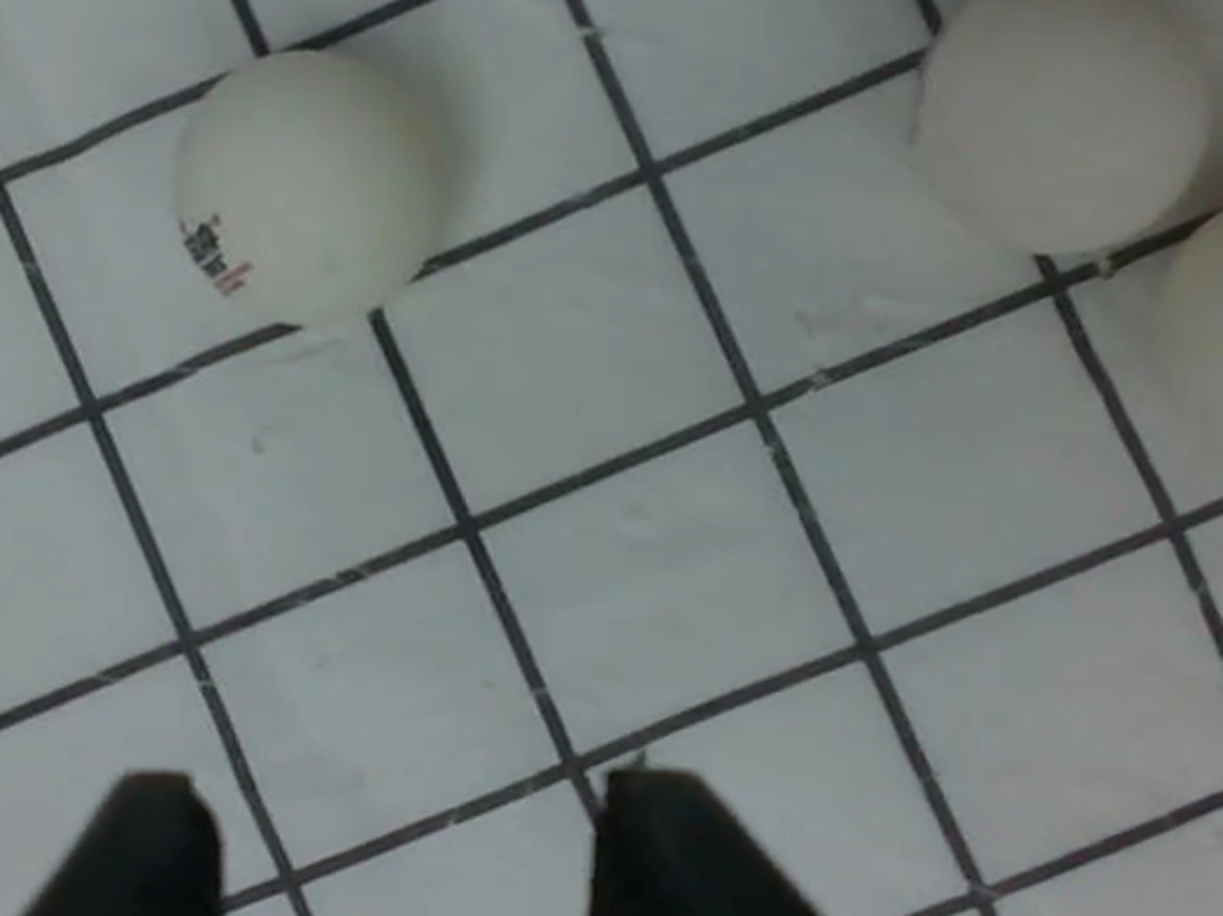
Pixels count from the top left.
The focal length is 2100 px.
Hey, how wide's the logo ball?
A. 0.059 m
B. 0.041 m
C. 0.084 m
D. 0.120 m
B
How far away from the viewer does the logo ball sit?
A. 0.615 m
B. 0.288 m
B
